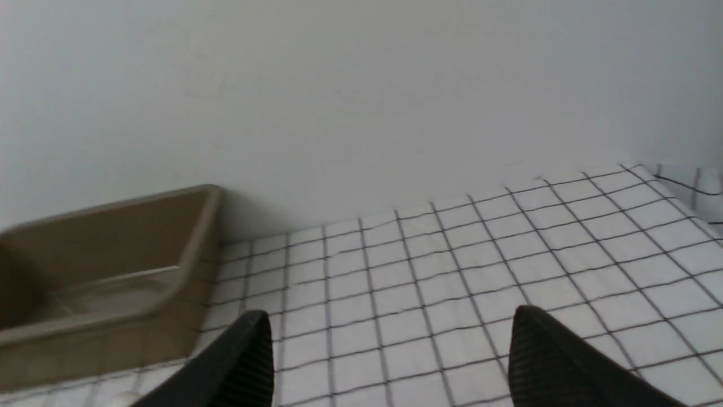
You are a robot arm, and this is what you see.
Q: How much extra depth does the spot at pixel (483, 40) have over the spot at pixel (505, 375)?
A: 145 millimeters
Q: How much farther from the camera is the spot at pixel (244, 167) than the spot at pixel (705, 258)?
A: 155 millimeters
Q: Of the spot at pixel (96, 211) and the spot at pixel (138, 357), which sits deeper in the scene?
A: the spot at pixel (96, 211)
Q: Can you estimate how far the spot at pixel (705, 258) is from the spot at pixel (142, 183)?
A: 617 millimeters
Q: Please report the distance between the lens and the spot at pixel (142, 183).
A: 638 millimeters
